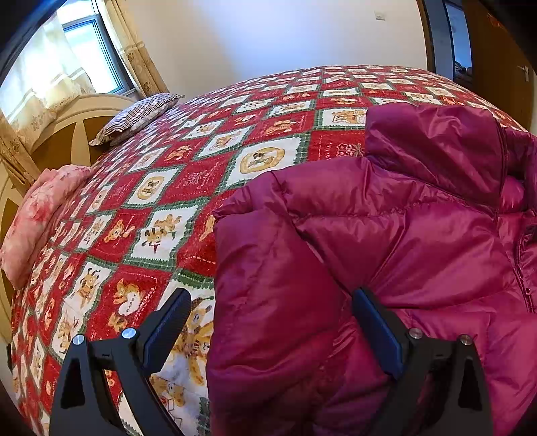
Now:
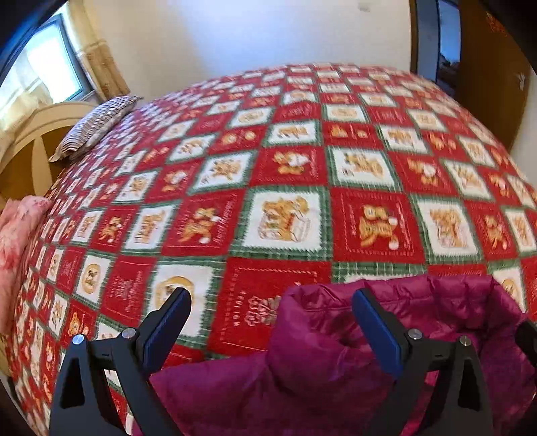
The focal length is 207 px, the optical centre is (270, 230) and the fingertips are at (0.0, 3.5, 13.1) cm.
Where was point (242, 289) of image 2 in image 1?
[328, 142]
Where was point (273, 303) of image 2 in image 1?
[356, 146]
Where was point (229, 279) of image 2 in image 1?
[315, 140]
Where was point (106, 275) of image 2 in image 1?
[172, 178]
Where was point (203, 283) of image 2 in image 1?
[292, 145]
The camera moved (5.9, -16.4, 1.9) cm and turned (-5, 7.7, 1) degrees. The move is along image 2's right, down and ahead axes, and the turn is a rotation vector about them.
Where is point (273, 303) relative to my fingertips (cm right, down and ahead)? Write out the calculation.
Match in image 1: (356, 146)
Lens distortion: too large to triangulate
Depth: about 16.7 cm
Right of the camera: about 0.3 cm
Down from the camera: about 6.1 cm
From the fingertips = (right, down, depth) - fingertips = (0.3, 6.1, 16.7) - (0.0, 3.5, 13.1) = (0.3, 2.6, 3.6) cm
Would closing now pinch that exact spot? no
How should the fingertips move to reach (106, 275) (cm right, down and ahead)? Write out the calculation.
Match in image 1: (172, 178)
Lens distortion: too large to triangulate
Depth: about 22.7 cm
Right of the camera: about -24.1 cm
Down from the camera: about 6.6 cm
From the fingertips = (right, down, depth) - fingertips = (-24.1, 6.6, 22.7) - (0.0, 3.5, 13.1) = (-24.1, 3.1, 9.6) cm
Would closing now pinch that exact spot? no
